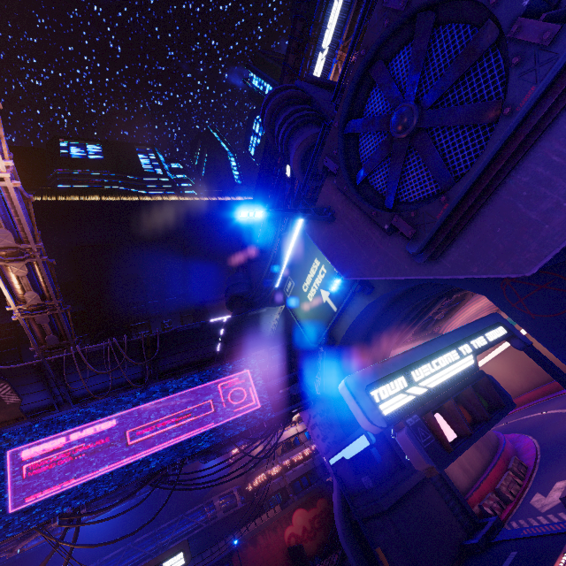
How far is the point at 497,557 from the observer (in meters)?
13.7

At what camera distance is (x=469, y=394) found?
4.88 metres

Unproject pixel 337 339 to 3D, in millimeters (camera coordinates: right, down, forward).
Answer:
(3477, 3590, 18094)

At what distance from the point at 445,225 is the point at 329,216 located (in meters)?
4.20

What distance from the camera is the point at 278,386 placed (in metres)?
21.2

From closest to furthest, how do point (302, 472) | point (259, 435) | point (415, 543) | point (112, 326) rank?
point (415, 543) → point (259, 435) → point (302, 472) → point (112, 326)

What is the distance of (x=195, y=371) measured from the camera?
1870 cm

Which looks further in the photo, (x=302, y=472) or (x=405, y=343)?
(x=302, y=472)

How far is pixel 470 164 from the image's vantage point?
5.41 meters

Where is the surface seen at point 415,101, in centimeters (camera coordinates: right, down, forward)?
(280, -386, 600)

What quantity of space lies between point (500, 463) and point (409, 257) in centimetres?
2437

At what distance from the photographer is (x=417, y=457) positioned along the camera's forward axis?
404 centimetres

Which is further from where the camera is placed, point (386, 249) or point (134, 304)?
point (134, 304)

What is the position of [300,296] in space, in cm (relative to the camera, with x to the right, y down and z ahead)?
(121, 96, 1981)

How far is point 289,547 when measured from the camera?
100 ft

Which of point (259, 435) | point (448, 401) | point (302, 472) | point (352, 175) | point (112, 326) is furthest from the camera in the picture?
point (112, 326)

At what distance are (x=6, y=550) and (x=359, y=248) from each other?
20958mm

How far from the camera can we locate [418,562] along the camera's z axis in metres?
14.7

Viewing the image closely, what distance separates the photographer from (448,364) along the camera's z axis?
17.9 feet

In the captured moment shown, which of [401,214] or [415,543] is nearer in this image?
[401,214]

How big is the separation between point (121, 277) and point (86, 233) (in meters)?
15.1

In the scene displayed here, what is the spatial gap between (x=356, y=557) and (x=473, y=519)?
743 centimetres

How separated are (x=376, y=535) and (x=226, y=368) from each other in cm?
1355
